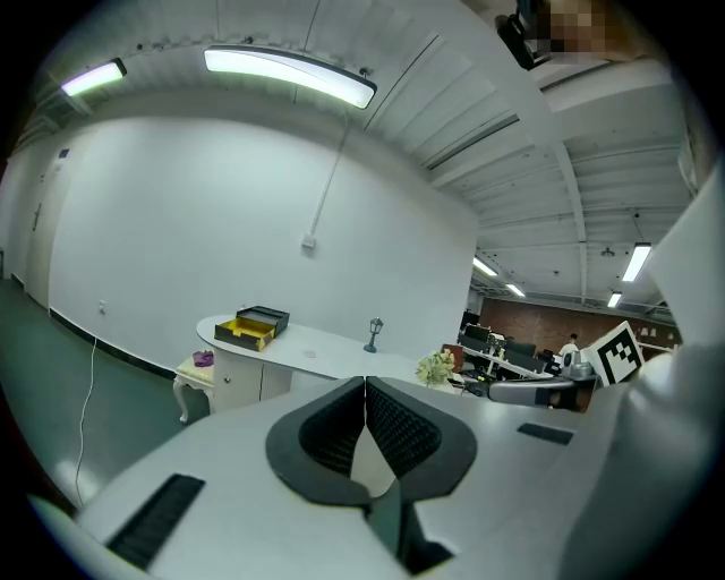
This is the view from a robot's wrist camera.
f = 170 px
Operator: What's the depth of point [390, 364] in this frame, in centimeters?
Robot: Approximately 79.6 cm.
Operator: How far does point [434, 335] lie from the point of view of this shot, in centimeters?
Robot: Approximately 182.3 cm.
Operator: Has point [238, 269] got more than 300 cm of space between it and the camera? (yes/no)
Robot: No.
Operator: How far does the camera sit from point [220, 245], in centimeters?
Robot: Approximately 98.2 cm.
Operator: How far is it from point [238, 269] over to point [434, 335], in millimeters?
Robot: Approximately 1971 mm.
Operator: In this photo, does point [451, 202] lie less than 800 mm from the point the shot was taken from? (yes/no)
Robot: No.
